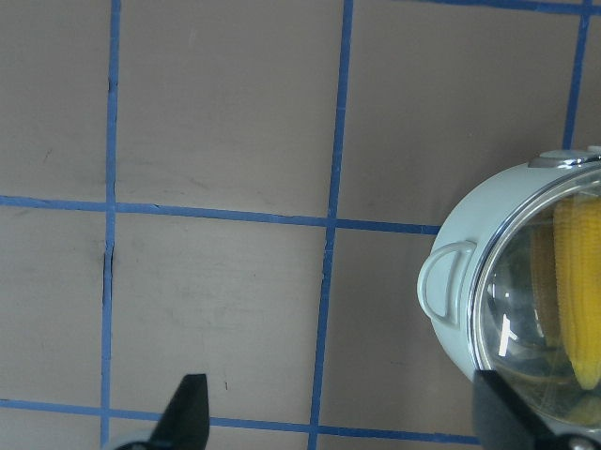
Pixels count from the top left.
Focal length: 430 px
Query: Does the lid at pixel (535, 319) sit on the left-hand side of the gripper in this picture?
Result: Nope.
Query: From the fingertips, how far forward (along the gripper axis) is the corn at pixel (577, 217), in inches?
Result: 8.7 in in the pointing direction.
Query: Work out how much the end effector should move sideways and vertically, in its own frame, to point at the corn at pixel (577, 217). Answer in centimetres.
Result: In the end effector's frame, pointing the fingers straight at the corn at pixel (577, 217) calls for a shift of 22.6 cm right and 4.2 cm up.
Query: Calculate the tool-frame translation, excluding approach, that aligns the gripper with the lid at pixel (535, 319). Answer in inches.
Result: Aligning the claw with the lid at pixel (535, 319) in the gripper frame takes 8.6 in right and 2.5 in down.
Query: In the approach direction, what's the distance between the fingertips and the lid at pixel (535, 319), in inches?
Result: Approx. 10.4 in.
